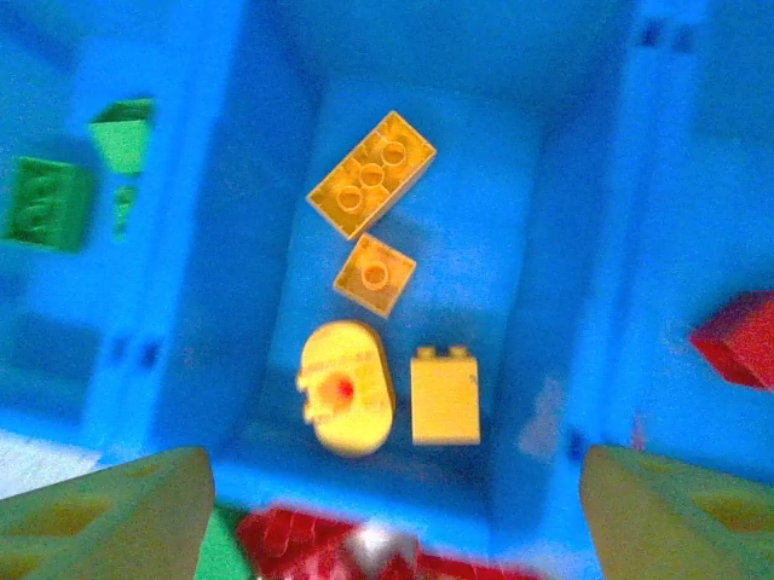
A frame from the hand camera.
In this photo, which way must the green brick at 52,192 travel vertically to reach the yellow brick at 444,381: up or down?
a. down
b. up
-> a.
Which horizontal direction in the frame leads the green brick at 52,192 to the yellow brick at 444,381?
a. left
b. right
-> b.
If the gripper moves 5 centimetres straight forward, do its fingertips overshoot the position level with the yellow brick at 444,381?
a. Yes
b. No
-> b.
